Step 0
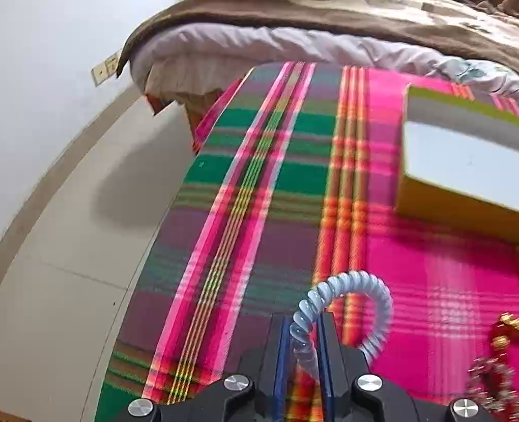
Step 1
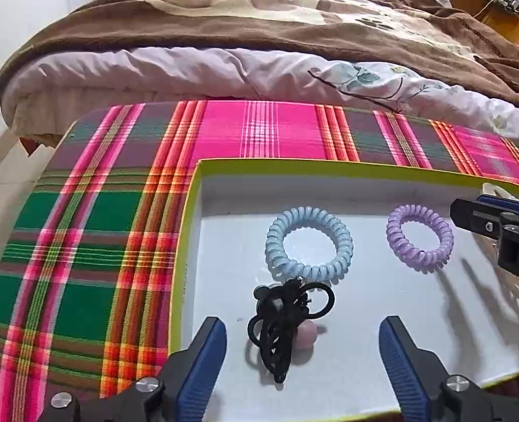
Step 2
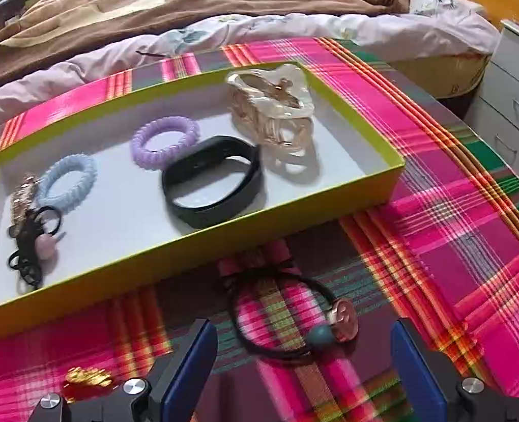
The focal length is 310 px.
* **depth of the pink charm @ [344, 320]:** 13.0cm
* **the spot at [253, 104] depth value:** 19.9cm
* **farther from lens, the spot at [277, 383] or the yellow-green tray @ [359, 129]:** the yellow-green tray @ [359, 129]
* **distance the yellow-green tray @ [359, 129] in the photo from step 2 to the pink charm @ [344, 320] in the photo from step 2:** 13.1cm
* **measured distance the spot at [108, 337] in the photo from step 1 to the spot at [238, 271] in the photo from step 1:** 8.5cm
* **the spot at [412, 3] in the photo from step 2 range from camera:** 90.8cm
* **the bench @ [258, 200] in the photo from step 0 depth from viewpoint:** 21.9cm
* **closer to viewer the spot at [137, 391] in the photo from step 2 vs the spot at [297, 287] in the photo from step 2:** the spot at [137, 391] in the photo from step 2
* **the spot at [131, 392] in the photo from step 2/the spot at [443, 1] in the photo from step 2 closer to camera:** the spot at [131, 392] in the photo from step 2
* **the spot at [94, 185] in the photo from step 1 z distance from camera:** 22.3cm
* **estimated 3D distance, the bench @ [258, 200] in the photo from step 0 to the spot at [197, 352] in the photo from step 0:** 11.1cm
